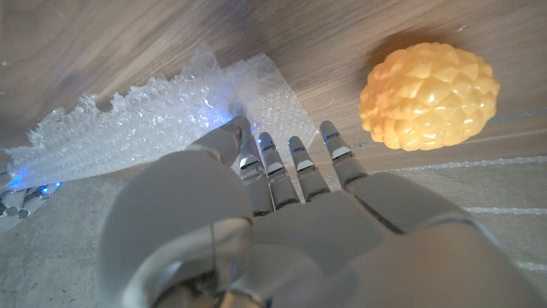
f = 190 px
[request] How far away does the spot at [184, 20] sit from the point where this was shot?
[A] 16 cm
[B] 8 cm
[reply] A
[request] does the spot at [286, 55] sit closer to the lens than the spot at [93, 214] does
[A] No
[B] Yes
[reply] B
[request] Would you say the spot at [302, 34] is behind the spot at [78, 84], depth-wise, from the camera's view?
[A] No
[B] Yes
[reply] A
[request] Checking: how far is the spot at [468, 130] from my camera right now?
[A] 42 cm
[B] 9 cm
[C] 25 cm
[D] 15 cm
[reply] D
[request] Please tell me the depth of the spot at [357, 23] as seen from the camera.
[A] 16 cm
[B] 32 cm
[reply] A
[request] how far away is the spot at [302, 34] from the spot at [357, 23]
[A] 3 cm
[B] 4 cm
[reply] B
